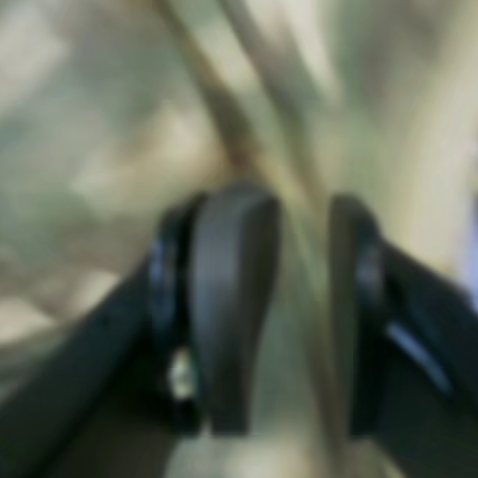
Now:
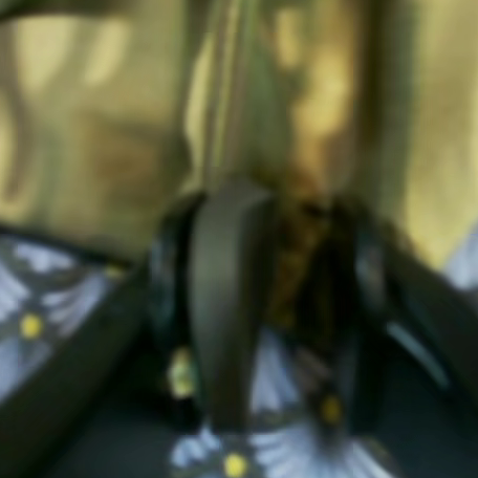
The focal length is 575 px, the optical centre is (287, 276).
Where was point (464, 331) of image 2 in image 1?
on the gripper
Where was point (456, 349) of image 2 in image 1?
on the gripper
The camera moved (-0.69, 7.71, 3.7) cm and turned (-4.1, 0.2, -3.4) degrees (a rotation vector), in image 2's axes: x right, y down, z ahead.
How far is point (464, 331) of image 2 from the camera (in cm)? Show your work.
Same point in image 1: it moves with the camera, so can't triangulate
Estimated depth ~ 7.9 cm
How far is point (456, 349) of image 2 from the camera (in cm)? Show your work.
Same point in image 1: it moves with the camera, so can't triangulate
Estimated depth ~ 7.6 cm
